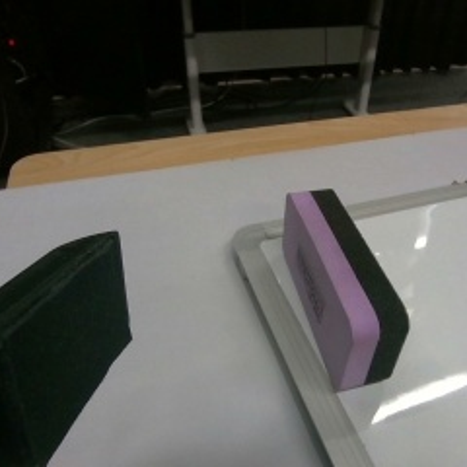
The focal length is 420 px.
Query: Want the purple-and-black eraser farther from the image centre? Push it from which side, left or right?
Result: left
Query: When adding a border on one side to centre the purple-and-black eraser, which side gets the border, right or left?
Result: right
